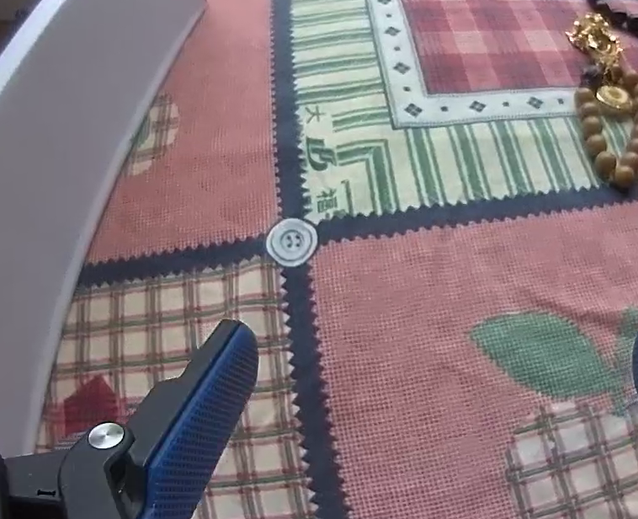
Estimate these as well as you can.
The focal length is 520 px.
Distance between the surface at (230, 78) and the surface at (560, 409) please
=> about 24.1 cm
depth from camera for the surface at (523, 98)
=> about 26.0 cm
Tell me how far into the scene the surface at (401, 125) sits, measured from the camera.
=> about 25.8 cm
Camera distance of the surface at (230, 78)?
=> about 28.3 cm
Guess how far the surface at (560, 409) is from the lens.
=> about 19.2 cm
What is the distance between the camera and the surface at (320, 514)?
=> about 18.6 cm
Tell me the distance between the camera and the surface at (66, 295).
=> about 22.9 cm
